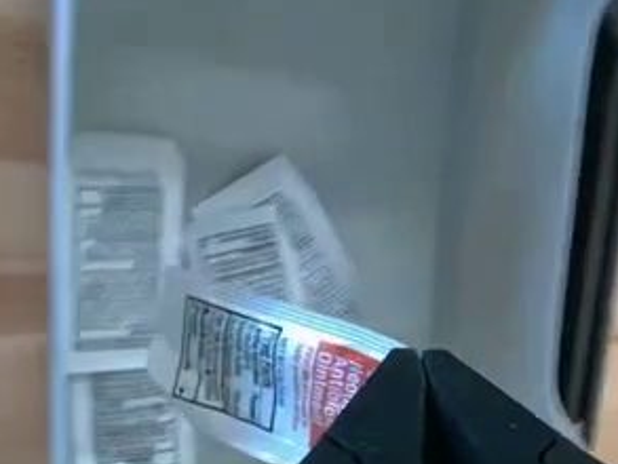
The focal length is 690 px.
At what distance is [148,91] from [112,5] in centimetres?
2.3

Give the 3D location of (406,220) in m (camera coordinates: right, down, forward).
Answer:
(0.033, -0.004, 0.228)

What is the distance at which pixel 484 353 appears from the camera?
21.6 centimetres

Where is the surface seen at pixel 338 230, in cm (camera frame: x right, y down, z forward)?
(1.0, 0.0, 21.7)

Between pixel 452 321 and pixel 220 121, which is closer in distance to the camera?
pixel 220 121

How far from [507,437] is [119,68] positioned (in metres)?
0.148

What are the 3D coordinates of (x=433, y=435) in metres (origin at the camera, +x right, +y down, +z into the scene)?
(0.016, 0.026, 0.085)

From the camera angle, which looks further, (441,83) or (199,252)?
(441,83)

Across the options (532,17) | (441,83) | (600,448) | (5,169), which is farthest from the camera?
(600,448)

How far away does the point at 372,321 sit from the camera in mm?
225

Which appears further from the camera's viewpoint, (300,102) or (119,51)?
(300,102)

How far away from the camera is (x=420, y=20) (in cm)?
22.2

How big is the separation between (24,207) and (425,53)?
13.0 cm

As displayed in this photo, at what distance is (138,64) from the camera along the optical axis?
0.186m

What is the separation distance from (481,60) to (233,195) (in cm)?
9.2

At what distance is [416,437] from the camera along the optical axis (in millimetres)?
73

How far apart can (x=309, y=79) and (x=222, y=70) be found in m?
0.027

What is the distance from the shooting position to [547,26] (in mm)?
199

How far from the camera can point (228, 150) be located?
0.655 ft

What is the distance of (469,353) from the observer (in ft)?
0.727

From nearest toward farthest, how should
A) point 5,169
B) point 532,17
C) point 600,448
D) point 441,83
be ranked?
point 5,169 < point 532,17 < point 441,83 < point 600,448

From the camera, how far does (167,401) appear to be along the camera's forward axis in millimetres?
197
